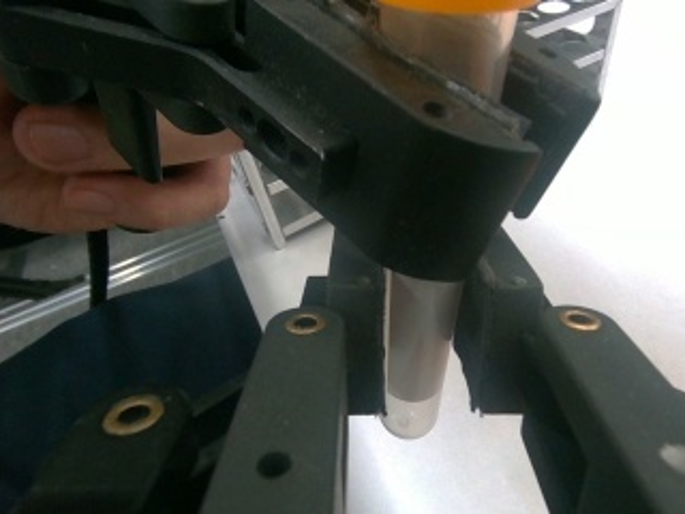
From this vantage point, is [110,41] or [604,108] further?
[604,108]

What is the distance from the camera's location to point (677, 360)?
17.9 centimetres

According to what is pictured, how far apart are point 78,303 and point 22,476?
1096mm

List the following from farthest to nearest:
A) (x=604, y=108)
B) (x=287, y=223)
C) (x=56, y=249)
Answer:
1. (x=56, y=249)
2. (x=604, y=108)
3. (x=287, y=223)

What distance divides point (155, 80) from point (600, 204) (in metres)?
0.24

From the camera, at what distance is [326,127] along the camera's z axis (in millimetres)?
63

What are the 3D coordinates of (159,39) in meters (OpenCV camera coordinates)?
(-0.027, -0.032, 0.071)

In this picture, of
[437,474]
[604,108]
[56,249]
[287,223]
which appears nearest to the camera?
[437,474]

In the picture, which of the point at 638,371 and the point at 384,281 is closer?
the point at 638,371

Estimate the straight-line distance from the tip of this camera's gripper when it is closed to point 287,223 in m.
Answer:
0.17

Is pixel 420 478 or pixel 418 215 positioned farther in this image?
pixel 420 478

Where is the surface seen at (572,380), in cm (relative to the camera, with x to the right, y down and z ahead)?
(3.1, 1.6, 6.0)

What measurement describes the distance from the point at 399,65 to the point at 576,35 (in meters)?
0.28

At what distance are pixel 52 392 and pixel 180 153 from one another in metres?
0.21

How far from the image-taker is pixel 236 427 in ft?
0.18

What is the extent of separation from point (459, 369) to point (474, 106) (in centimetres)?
15.5

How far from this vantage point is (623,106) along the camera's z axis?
0.31 m

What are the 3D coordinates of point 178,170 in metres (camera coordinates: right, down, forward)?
(-0.051, -0.027, 0.150)

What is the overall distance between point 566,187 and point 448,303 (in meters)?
0.21

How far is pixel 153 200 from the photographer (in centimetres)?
14.1

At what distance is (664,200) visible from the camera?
240 mm

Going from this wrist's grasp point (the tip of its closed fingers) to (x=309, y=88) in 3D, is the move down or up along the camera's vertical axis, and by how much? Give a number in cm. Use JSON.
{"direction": "up", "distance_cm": 3.0}

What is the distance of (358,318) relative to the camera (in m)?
0.08

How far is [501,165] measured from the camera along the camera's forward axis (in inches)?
2.12

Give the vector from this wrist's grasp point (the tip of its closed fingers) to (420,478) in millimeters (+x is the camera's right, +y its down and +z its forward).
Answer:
(11, 75, 58)

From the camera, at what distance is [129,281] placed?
124.9cm

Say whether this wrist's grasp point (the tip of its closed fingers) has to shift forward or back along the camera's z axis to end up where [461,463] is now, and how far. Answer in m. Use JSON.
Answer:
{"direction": "forward", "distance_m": 0.059}
